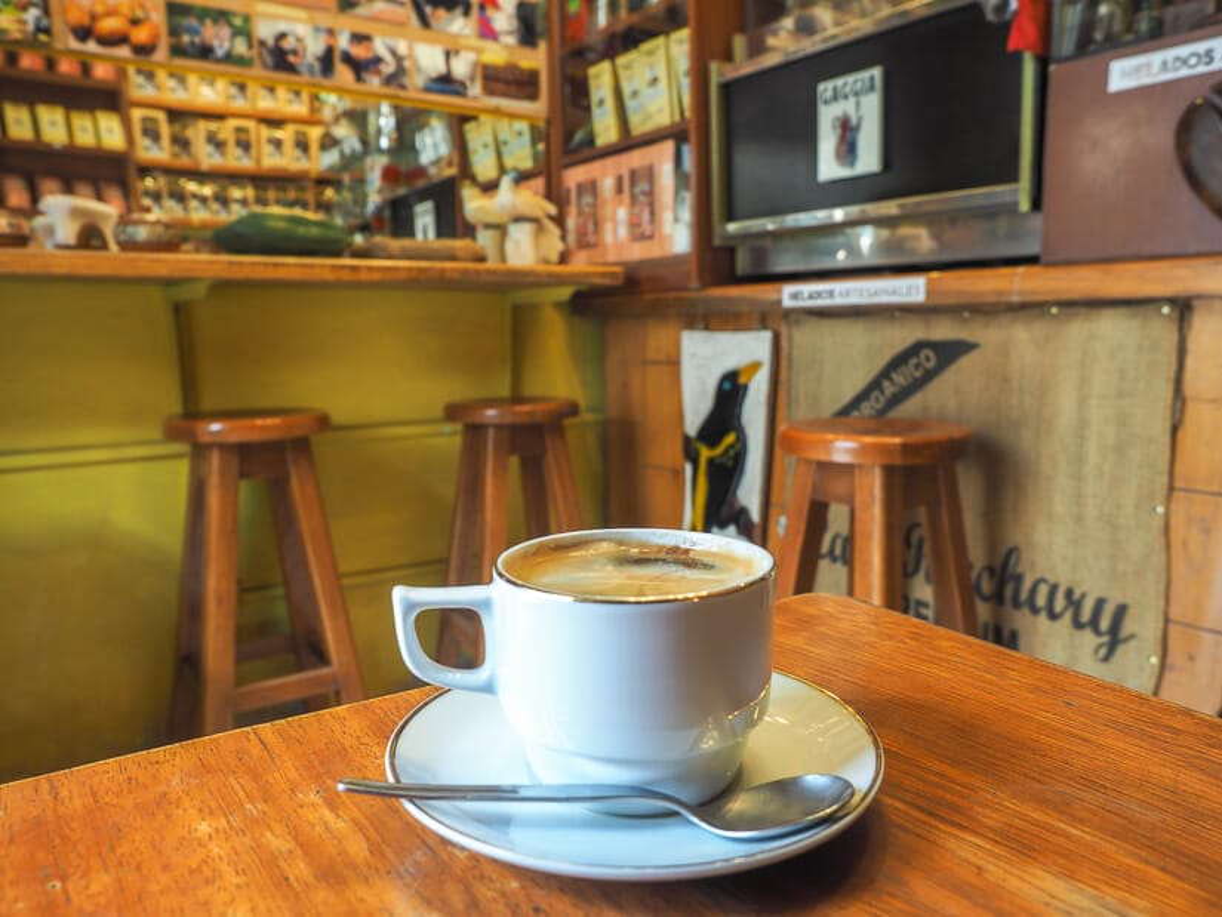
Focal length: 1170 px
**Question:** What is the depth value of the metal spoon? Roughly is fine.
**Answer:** 33 cm

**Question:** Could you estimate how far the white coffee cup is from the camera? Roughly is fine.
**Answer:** 33 cm

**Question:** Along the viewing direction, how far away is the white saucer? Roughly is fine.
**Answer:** 32 cm

